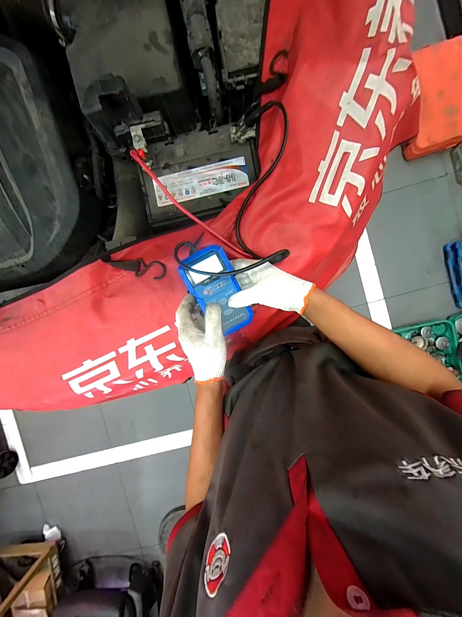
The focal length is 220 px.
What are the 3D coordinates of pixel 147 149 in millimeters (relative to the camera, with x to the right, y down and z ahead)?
(-172, -327, 453)

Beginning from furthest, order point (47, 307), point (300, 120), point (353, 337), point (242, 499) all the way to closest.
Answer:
point (47, 307) → point (300, 120) → point (353, 337) → point (242, 499)

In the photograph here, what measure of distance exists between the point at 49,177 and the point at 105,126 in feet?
0.590

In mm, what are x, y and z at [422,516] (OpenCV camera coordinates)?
(121, 131, 138)

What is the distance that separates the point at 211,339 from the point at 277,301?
4.72 inches

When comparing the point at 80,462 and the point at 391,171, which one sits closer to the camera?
the point at 391,171

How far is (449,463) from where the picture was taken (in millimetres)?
159

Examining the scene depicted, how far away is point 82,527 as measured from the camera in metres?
1.631

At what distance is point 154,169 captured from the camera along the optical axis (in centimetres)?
46.5

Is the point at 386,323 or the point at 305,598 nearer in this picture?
the point at 305,598

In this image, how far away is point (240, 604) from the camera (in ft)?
0.452

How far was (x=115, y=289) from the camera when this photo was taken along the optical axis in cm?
41.5

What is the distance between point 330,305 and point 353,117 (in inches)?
12.23

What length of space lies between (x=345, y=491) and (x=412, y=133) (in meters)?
0.723

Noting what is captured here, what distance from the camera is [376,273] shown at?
134.1cm

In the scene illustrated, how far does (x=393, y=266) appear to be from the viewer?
51.95 inches

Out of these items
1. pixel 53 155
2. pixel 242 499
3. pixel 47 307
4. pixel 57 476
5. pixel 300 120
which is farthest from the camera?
pixel 57 476

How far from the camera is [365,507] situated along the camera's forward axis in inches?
5.97

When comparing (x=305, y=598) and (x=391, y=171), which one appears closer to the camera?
(x=305, y=598)

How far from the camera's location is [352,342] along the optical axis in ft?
1.058

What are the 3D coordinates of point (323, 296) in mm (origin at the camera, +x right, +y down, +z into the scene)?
(138, -18, 329)

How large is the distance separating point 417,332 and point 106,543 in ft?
8.486

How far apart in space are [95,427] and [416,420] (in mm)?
1884
